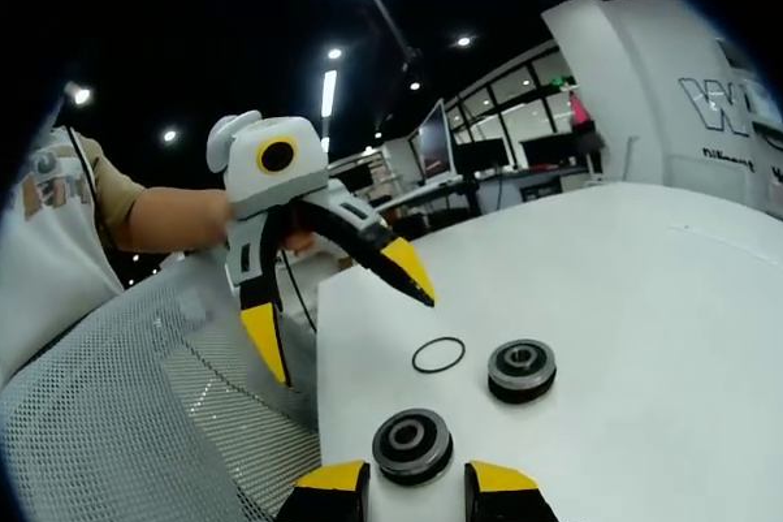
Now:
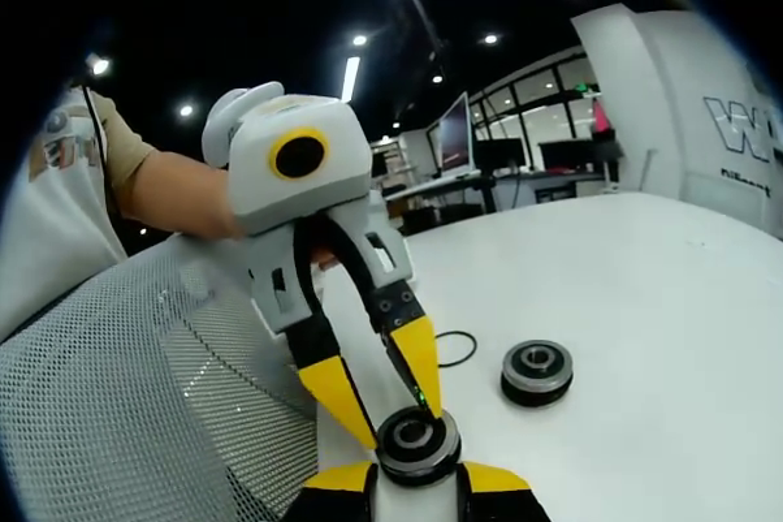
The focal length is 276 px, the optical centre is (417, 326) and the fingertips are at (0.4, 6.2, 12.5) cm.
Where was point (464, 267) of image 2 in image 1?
[451, 273]
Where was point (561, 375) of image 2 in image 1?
[544, 371]
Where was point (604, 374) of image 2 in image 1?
[588, 367]
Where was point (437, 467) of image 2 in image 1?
[431, 465]
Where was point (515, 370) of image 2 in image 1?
[500, 370]
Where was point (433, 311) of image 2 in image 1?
[423, 321]
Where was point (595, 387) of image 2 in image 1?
[580, 380]
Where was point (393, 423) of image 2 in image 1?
[388, 427]
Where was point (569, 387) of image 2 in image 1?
[553, 382]
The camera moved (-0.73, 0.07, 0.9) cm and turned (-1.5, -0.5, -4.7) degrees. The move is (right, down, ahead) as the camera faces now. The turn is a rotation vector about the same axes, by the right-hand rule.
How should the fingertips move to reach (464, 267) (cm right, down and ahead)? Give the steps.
Match in image 1: (451, 273)
Lens distortion: small
Corrected for the turn = (451, 273) rotated by (1.5, 0.5, 4.7) degrees = (458, 268)
Disparity in x = 458 − 464 = -6 px, too small to triangulate
Depth by eye ≈ 34.7 cm
Right of the camera ≈ 6.2 cm
Down from the camera ≈ -7.6 cm
Offset = (right, down, depth) − fingertips = (6.2, -7.6, 34.7) − (0.4, 6.2, 12.5) = (5.8, -13.8, 22.2) cm
Between the fingers? no
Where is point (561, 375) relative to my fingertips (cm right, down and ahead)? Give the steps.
Match in image 1: (544, 371)
Lens distortion: too large to triangulate
Depth by eye ≈ 13.1 cm
Right of the camera ≈ 7.7 cm
Down from the camera ≈ 2.6 cm
Offset = (right, down, depth) − fingertips = (7.7, 2.6, 13.1) − (0.4, 6.2, 12.5) = (7.3, -3.6, 0.6) cm
Between the fingers? no
